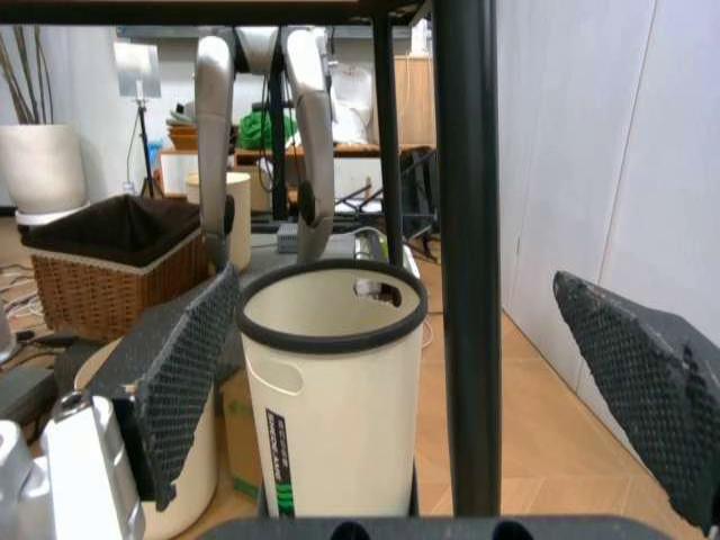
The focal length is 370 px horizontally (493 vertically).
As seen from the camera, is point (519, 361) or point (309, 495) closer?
point (309, 495)

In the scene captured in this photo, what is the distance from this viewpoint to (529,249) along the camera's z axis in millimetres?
1256

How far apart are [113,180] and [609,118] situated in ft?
9.663

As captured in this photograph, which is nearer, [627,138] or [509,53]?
[627,138]

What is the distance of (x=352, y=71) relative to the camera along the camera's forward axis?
2453 millimetres

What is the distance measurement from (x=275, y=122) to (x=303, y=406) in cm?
156.6

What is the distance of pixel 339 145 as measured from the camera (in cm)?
236.9

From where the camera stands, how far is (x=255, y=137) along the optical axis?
2209 mm

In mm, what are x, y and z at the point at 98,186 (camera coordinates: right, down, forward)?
(-1874, -466, 2615)

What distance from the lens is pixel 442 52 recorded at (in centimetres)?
27.6

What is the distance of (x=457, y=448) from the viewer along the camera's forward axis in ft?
1.110

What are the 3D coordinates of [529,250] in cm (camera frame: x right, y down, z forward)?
(59.7, -5.6, 125.6)

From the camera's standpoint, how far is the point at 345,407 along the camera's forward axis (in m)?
0.365

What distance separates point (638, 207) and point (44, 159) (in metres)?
2.894

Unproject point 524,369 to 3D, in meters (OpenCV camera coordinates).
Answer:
(0.521, 0.227, 1.124)

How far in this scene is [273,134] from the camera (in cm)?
178.7

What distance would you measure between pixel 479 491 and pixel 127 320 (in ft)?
3.148

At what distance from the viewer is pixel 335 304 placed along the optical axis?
0.549 meters

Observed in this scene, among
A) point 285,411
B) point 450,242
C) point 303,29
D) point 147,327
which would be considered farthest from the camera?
point 303,29

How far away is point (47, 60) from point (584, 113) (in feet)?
10.228

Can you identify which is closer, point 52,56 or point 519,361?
point 519,361

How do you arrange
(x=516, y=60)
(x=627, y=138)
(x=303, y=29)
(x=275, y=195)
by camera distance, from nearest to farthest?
(x=627, y=138)
(x=303, y=29)
(x=516, y=60)
(x=275, y=195)

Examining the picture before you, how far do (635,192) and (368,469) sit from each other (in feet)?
2.714
